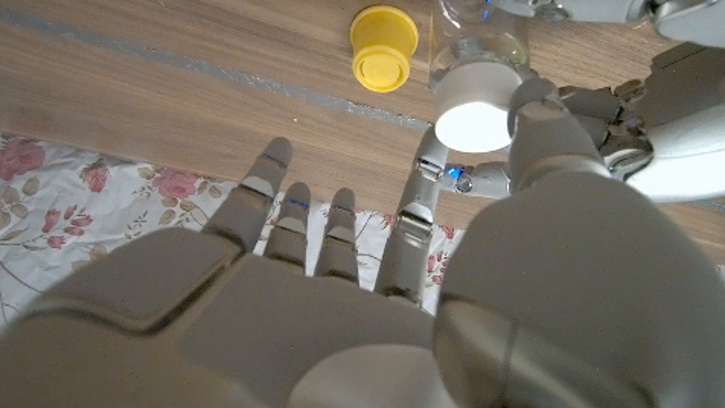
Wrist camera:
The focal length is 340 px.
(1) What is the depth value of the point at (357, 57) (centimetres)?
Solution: 24.9cm
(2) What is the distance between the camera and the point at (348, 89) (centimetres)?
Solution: 32.5cm
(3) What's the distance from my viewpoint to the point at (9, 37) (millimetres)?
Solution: 313mm
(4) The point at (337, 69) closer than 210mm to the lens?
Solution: nope
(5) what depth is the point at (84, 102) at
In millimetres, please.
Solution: 394mm
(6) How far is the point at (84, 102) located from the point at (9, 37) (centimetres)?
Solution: 8.7cm
